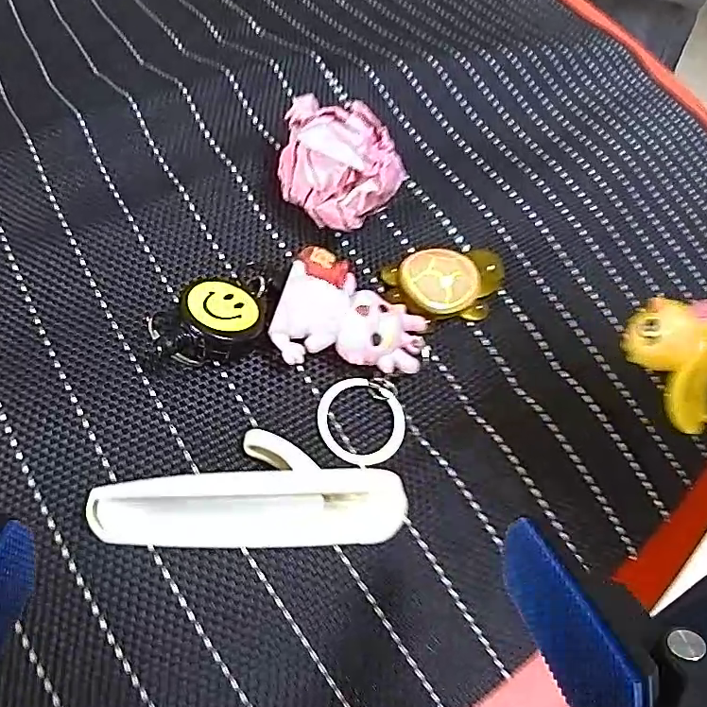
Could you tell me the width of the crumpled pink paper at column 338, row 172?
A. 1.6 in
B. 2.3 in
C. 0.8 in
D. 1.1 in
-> A. 1.6 in
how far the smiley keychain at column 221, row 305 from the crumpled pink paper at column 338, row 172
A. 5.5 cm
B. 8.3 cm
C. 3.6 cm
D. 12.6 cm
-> A. 5.5 cm
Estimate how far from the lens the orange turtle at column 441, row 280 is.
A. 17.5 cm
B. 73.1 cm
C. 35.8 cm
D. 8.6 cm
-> A. 17.5 cm
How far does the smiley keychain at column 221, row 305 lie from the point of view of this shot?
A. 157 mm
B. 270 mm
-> A. 157 mm
